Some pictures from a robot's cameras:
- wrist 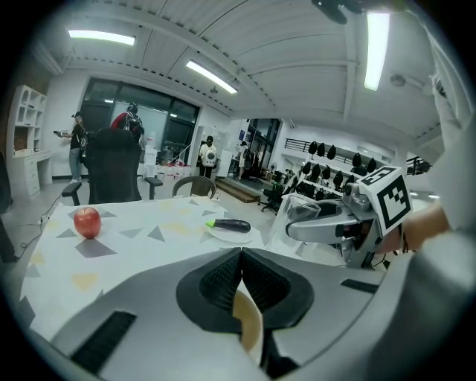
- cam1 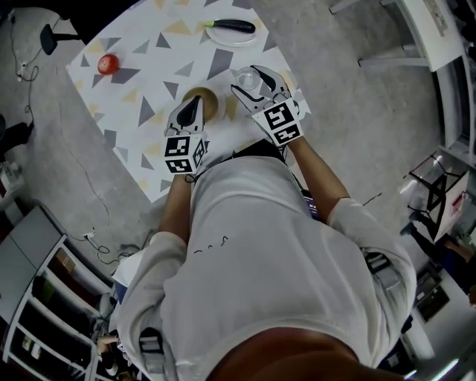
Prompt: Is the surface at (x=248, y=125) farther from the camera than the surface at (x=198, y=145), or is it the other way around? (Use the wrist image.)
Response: surface at (x=248, y=125)

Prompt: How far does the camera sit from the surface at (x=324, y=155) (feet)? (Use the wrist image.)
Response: 6.0

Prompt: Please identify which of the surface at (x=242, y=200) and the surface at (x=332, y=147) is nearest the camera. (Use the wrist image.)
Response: surface at (x=332, y=147)

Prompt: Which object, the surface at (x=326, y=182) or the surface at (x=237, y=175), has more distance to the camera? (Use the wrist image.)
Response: surface at (x=237, y=175)

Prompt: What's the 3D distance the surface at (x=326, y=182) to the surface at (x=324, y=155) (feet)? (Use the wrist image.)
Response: 1.8

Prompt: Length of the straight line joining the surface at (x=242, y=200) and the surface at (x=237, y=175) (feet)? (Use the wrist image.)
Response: 6.0

